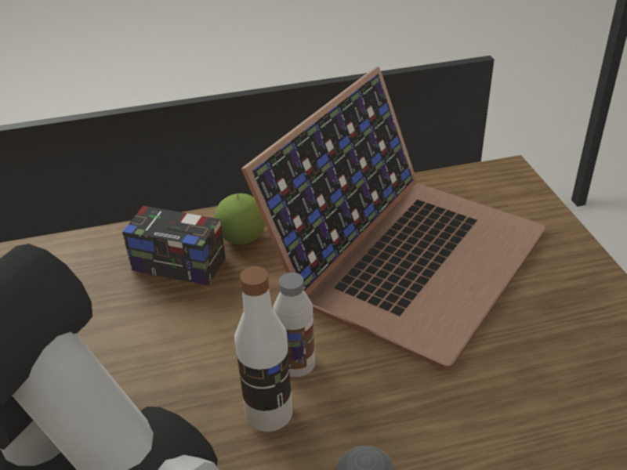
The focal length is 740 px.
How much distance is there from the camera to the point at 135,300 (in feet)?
3.62

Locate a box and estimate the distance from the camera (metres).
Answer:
(175,244), 1.091 metres

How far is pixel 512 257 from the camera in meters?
1.14

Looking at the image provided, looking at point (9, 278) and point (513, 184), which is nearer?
point (9, 278)

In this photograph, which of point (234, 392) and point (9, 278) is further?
point (234, 392)

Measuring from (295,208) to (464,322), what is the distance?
28.7cm

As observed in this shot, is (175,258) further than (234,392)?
Yes

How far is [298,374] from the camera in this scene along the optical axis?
976mm

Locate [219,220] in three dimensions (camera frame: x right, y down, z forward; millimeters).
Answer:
(-144, -22, 1123)

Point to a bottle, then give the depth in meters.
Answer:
(296, 323), 0.917 meters

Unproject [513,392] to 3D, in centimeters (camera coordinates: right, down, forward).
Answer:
(25.7, 20.2, 94.8)

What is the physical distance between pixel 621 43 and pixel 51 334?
1936 mm

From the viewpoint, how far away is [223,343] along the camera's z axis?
103.0 cm

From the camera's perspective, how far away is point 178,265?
1.12m

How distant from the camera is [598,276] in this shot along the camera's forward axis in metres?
1.11

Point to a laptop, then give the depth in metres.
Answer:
(383, 229), 1.200 metres

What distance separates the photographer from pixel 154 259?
3.692 ft

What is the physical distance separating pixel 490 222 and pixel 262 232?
37.2 cm

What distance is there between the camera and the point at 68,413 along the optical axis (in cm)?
72.0

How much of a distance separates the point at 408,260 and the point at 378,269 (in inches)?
2.05
